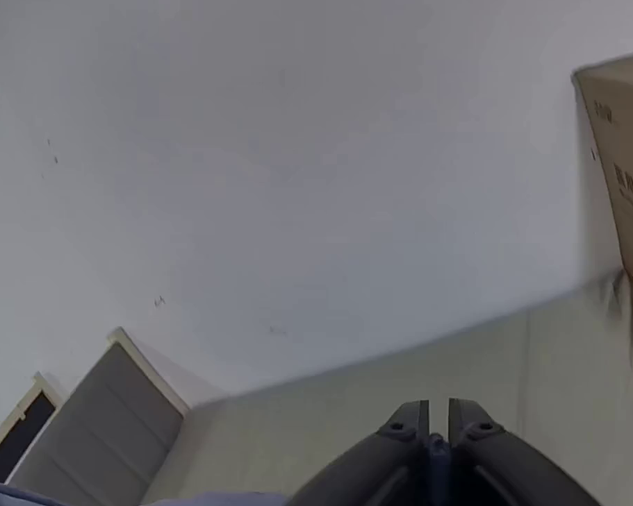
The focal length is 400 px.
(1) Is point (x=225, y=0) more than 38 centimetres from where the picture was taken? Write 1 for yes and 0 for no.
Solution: 1
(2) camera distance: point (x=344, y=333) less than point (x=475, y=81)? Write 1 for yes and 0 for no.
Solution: 0
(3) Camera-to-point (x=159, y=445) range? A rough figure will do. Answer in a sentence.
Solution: Point (x=159, y=445) sits 122 centimetres from the camera.
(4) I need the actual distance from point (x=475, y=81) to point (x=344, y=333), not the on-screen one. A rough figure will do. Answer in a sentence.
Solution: The Euclidean distance from point (x=475, y=81) to point (x=344, y=333) measures 71 centimetres.
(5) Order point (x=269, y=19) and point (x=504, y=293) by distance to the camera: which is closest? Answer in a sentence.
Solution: Looking at point (x=269, y=19) and point (x=504, y=293), the camera sits closer to point (x=269, y=19).
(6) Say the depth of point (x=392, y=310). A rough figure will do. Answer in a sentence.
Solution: The range from the camera to point (x=392, y=310) is 98 centimetres.
